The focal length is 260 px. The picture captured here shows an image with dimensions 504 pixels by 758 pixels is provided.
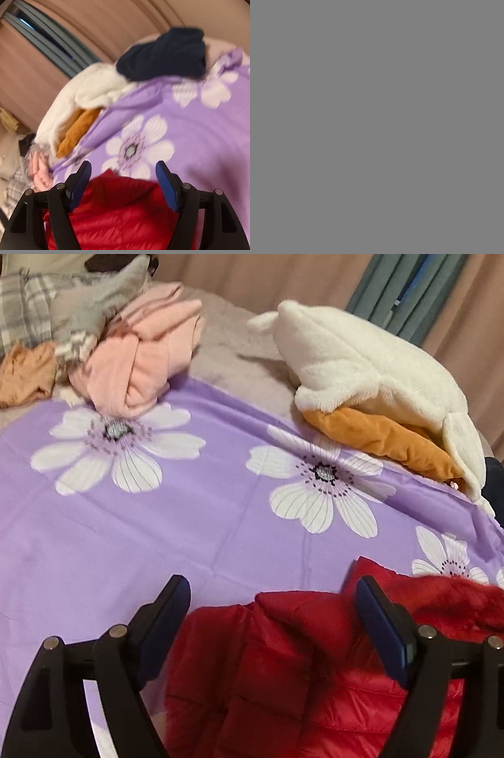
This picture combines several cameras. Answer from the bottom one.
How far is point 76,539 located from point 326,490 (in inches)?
13.28

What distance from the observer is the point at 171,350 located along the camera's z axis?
14.24 inches

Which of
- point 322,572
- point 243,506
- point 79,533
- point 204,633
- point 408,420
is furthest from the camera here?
point 408,420

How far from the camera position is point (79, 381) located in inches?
13.07

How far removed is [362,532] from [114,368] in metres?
0.450

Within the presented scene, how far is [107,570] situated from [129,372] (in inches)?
11.73

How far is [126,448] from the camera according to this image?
317mm

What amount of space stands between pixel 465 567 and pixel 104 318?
0.769 meters

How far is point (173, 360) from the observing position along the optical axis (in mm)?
366

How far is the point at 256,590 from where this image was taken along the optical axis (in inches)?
9.67

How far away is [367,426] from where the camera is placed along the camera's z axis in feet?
1.146

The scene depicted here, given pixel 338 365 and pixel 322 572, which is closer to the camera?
pixel 322 572

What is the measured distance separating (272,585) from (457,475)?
38.3 centimetres

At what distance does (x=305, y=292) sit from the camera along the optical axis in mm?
810

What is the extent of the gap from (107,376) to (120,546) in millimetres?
270

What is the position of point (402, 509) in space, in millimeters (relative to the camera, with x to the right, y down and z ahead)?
(258, 6, 393)

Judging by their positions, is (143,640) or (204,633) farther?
(204,633)

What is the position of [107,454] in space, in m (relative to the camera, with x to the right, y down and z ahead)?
(-0.194, -0.069, 0.302)

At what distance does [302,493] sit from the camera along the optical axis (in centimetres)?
35.5

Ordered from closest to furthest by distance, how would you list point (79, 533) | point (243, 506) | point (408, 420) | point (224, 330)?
point (79, 533), point (243, 506), point (408, 420), point (224, 330)

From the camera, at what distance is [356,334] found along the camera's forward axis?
318mm

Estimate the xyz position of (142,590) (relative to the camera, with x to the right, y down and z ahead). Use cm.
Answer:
(-10.2, 7.6, 21.4)
